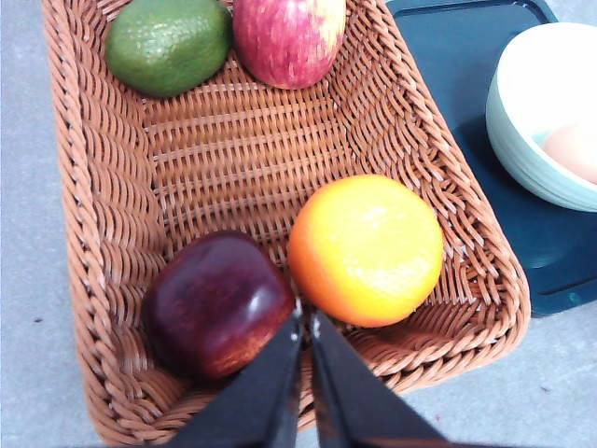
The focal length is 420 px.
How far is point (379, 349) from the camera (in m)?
0.204
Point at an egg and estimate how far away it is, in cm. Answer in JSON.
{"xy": [573, 149], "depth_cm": 32.0}
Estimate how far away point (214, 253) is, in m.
0.184
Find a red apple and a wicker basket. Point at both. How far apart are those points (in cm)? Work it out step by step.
Red apple: pixel (286, 38), depth ≈ 24.7 cm
Wicker basket: pixel (234, 140), depth ≈ 27.7 cm
Difference in the image plane ≈ 6.4 cm
Depth difference = 27.7 - 24.7 = 3.0 cm
Distance = √(difference in the image plane² + depth difference²) = √(6.4² + 3.0²) = 7.1 cm
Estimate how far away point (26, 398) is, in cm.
21.2
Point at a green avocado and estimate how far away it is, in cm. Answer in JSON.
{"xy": [168, 42], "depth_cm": 24.2}
